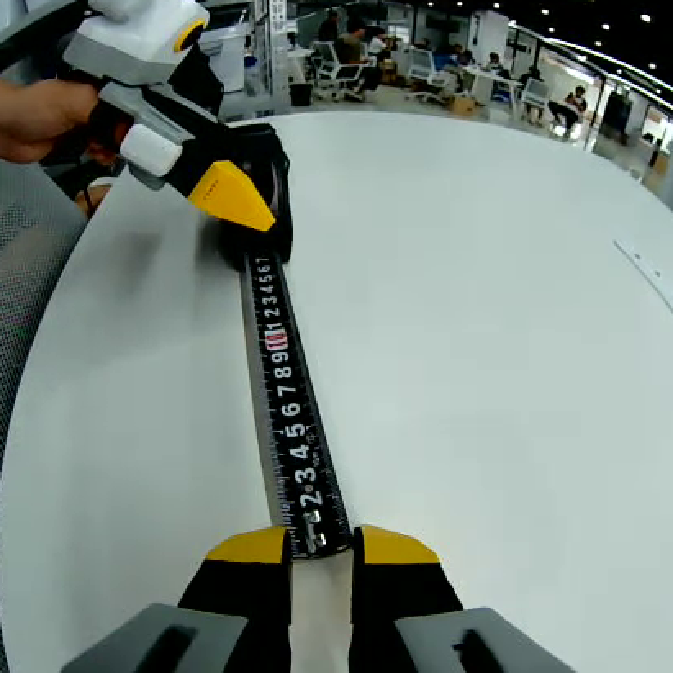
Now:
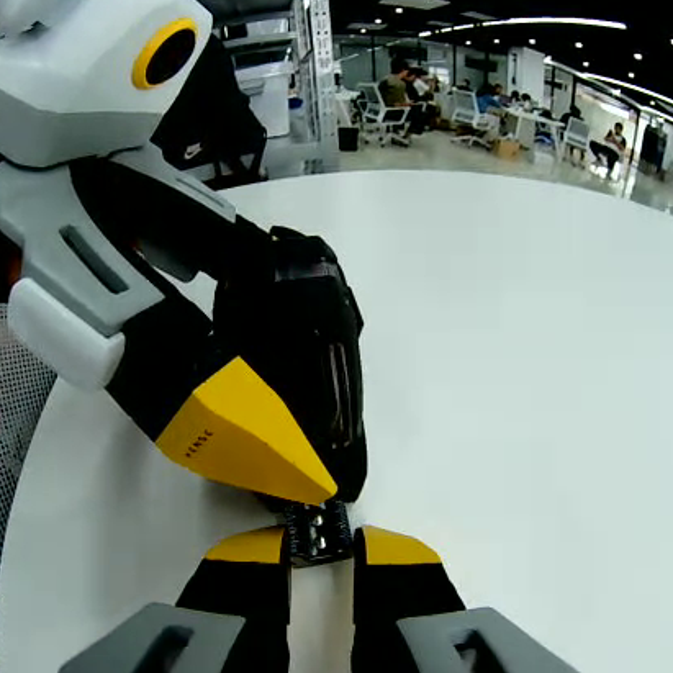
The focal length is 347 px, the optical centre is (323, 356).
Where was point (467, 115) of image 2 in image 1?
[423, 72]
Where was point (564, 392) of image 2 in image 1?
[438, 225]
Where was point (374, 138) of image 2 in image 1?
[327, 94]
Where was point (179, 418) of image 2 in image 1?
[205, 175]
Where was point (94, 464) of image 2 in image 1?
[110, 281]
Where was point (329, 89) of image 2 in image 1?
[283, 48]
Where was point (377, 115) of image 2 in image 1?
[331, 72]
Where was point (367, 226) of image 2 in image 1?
[305, 146]
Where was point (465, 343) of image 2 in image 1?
[366, 200]
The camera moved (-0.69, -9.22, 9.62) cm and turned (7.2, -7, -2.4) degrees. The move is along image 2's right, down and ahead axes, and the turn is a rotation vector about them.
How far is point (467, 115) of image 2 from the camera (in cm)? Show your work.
Same point in image 1: (423, 72)
Lens distortion: too large to triangulate
Estimated depth ≈ 345.7 cm
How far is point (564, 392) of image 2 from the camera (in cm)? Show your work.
Same point in image 1: (438, 225)
Lens distortion: too large to triangulate
Estimated depth ≈ 16.5 cm
